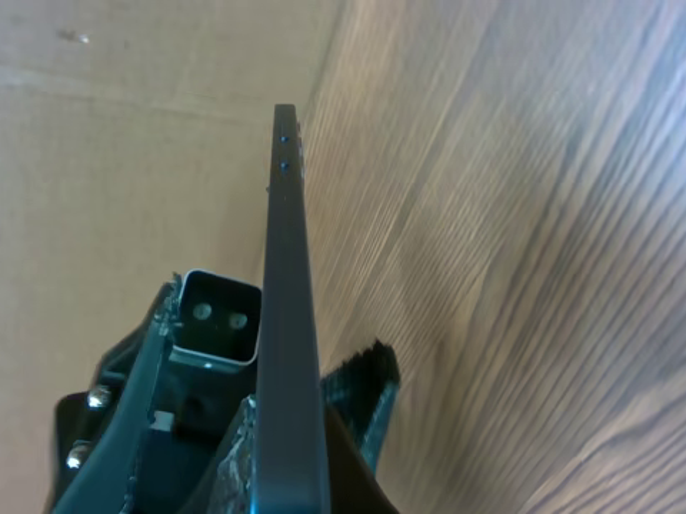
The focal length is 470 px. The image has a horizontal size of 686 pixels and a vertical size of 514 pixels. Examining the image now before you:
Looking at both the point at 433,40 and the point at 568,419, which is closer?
the point at 568,419

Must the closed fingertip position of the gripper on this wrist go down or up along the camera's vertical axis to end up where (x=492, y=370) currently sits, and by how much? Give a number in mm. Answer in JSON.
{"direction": "down", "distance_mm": 50}

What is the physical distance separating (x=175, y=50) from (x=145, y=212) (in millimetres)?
154

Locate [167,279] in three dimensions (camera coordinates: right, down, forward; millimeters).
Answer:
(-197, 25, 505)

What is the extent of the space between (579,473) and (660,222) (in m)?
0.167

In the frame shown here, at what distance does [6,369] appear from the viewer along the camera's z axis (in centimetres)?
44.6

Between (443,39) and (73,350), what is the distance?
47.6 cm

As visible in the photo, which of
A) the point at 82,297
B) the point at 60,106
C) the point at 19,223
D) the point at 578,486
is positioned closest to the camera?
the point at 578,486

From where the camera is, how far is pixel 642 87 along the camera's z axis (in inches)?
10.81

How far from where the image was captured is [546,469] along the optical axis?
329 millimetres

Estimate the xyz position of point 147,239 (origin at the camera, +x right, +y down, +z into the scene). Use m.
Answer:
(-0.201, -0.018, 0.460)

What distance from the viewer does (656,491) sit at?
0.933ft

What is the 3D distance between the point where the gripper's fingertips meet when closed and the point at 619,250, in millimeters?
262

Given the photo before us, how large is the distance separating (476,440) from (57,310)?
40.7 centimetres

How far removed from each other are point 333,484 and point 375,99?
397 millimetres

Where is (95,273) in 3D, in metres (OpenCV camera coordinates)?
(-0.250, 0.017, 0.446)

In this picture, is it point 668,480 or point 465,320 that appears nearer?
point 668,480

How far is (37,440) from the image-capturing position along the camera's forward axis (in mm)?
524

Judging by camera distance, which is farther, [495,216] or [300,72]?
[300,72]

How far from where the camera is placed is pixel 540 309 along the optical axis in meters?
0.325

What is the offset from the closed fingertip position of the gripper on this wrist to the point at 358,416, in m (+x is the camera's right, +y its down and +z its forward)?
(0.013, 0.014, 0.047)

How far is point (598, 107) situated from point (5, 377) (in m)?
0.571

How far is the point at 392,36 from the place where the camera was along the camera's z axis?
0.398 metres

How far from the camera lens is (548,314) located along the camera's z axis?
0.322m

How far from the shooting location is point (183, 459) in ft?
0.537

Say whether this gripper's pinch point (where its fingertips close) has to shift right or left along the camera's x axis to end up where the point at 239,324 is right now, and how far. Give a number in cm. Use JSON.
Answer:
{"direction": "left", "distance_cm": 4.1}

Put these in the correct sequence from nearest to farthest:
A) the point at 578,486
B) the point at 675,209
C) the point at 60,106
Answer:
1. the point at 675,209
2. the point at 578,486
3. the point at 60,106
